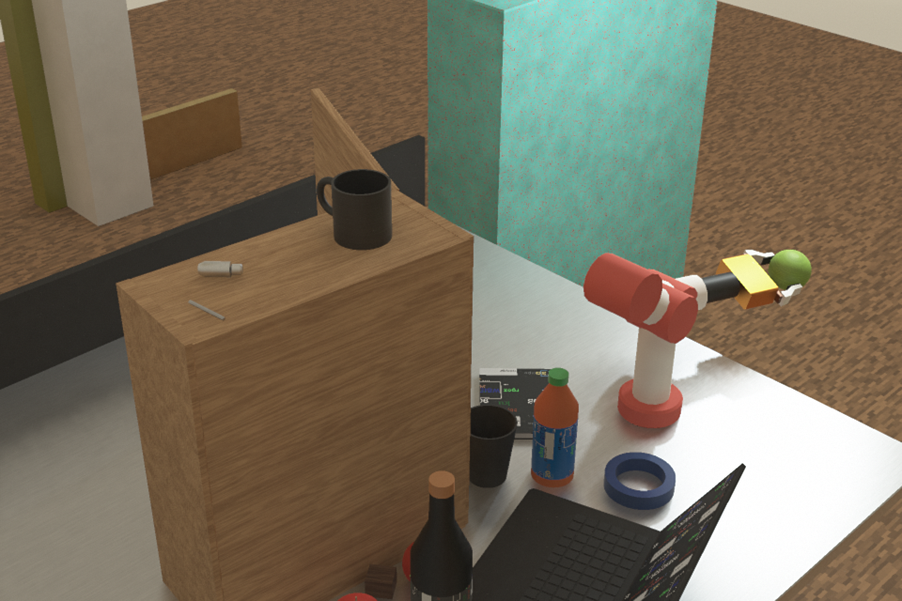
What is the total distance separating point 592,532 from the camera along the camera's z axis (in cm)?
177.6

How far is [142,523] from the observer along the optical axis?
180.4cm

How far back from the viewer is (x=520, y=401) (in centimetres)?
204.6

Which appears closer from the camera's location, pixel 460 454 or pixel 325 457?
pixel 325 457

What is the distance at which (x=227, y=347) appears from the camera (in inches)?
54.15

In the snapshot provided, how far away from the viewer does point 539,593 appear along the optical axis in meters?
1.673

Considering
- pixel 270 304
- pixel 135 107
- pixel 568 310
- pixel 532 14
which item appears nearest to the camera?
pixel 270 304

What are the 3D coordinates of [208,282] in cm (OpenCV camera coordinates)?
(-28.7, -2.2, 145.7)

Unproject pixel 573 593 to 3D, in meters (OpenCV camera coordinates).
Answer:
(0.167, 0.398, 1.674)

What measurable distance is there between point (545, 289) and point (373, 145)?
2651 mm

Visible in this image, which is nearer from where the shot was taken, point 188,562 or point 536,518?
point 188,562

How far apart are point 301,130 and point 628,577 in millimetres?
3599

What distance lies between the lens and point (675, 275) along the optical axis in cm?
344.0

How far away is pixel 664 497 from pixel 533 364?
41.0 centimetres

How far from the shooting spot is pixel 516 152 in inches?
107.38

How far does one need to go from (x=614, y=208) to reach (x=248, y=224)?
1099mm

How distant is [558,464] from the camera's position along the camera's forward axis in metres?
1.856
